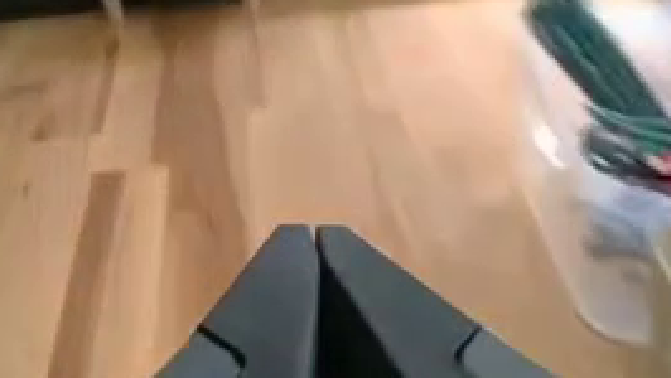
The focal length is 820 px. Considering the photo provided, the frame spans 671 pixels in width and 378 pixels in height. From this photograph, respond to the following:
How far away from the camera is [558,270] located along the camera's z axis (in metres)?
0.377

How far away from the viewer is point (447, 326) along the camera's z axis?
0.256ft

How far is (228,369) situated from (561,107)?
13.54 inches

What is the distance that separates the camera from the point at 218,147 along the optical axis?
1.531 ft

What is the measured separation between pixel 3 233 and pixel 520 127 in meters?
0.286

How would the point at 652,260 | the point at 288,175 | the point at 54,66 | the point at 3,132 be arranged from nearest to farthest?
1. the point at 652,260
2. the point at 288,175
3. the point at 3,132
4. the point at 54,66

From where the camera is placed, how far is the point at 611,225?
0.302 m

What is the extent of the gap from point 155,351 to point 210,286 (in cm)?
4.2

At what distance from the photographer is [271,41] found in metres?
0.564

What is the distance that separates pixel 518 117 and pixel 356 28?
0.493 ft

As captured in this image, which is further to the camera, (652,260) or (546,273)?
(546,273)

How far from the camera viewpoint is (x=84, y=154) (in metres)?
0.467

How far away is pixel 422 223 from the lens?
1.335 ft

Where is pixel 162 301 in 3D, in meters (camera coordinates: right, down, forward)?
(-0.079, 0.051, 0.372)

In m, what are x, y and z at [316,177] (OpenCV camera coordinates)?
(-0.011, -0.007, 0.440)

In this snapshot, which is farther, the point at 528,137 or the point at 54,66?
the point at 54,66

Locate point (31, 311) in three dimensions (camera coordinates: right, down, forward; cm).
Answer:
(-14.1, 5.7, 37.1)

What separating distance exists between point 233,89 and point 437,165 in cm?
14.9

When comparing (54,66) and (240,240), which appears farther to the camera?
(54,66)

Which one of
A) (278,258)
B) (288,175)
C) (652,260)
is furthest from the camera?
(288,175)

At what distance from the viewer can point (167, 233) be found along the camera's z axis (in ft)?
1.346

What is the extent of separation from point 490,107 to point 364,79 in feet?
0.265

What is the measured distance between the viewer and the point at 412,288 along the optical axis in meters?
0.086
